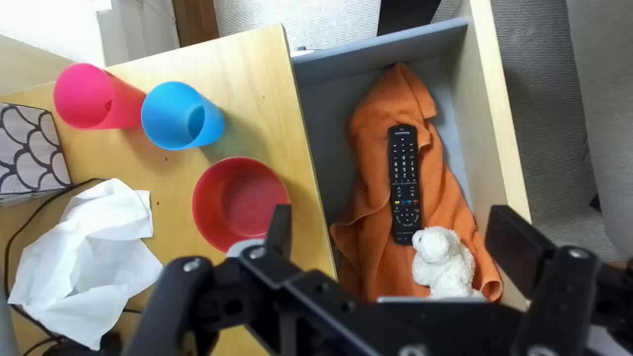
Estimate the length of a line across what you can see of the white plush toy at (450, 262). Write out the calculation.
Physical span ≈ 9.9 cm
Opposite edges: (412, 263), (474, 262)
Apparent span = √((474 − 412)² + (263 − 262)²) = 62 px
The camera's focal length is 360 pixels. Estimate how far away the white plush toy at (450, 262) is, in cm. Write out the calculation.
Distance from the camera = focal length × physical span / apparent span = 360 × 9.9 / 62 = 57.5 cm
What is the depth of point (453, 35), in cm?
55.0
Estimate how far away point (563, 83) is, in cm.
112.1
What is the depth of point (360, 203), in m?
0.65
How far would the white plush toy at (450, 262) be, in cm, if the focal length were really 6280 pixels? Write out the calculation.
Distance from the camera = focal length × physical span / apparent span = 6280 × 9.9 / 62 = 1002.8 cm
